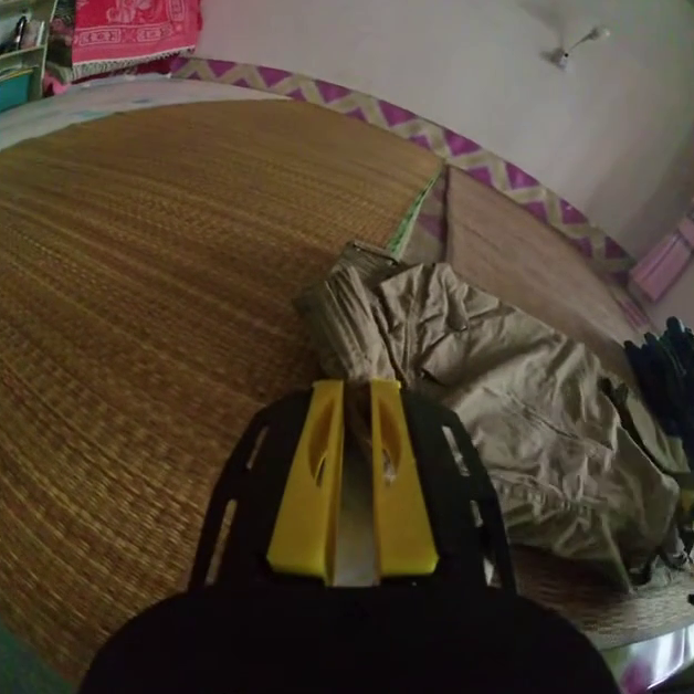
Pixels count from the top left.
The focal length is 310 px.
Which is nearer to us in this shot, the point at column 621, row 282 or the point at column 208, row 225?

The point at column 208, row 225.

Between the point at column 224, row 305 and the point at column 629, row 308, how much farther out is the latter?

857 mm.

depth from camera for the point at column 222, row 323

342 mm.

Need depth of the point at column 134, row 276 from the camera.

340 mm.

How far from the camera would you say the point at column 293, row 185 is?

633 mm.

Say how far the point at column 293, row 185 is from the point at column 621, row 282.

2290 mm.

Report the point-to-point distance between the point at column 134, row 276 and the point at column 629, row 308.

1942 mm.

